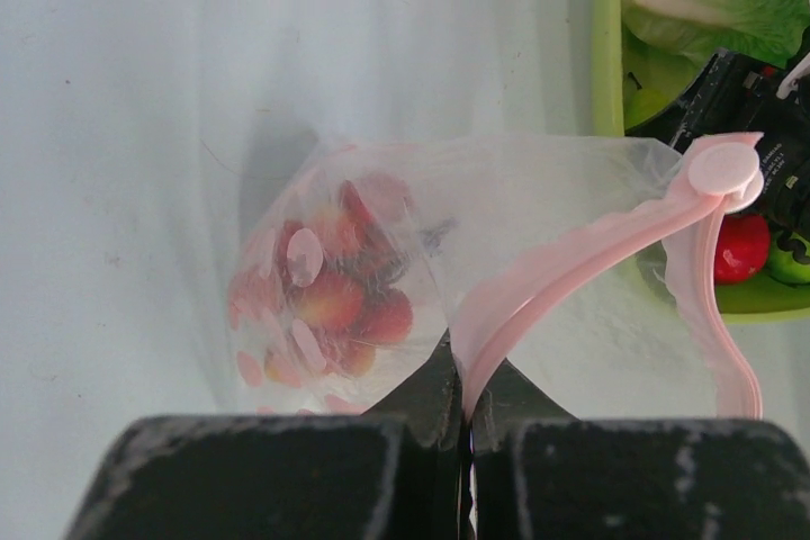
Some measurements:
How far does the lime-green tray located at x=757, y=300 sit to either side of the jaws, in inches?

9.6 right

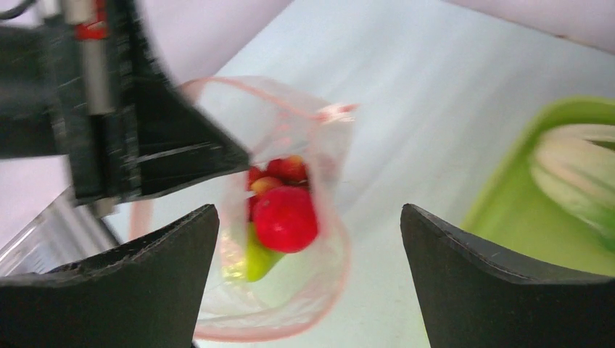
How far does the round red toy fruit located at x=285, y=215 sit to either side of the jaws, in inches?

1.0 left

